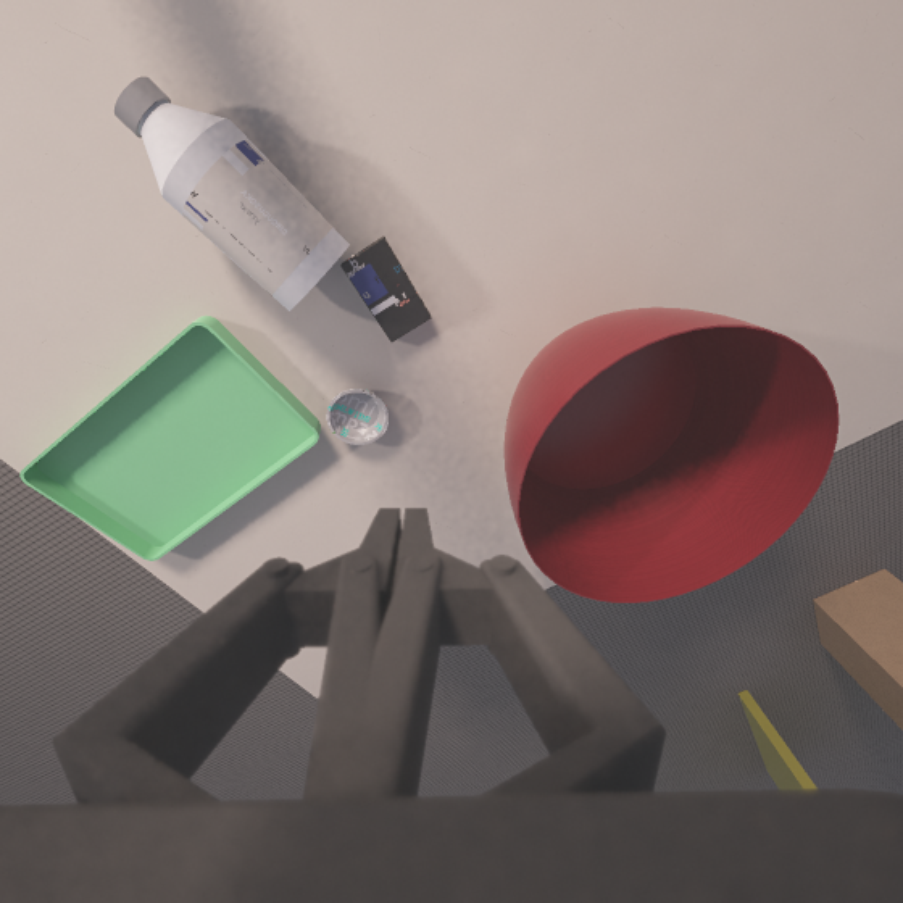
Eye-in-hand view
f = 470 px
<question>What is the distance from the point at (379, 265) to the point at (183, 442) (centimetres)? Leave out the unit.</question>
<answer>24</answer>
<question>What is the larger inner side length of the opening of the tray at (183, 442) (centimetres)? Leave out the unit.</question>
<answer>22</answer>
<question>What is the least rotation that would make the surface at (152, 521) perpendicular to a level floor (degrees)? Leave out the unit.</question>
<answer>90</answer>
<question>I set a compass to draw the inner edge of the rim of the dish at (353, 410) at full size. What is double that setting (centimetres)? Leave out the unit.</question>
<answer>5</answer>
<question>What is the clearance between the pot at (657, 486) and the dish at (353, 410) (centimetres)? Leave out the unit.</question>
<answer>10</answer>
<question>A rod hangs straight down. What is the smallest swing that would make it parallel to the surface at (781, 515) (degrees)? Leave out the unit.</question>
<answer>1</answer>
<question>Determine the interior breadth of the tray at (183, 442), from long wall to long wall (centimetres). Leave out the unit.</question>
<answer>13</answer>
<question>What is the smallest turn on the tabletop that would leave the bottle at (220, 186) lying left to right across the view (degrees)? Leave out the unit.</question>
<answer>48</answer>
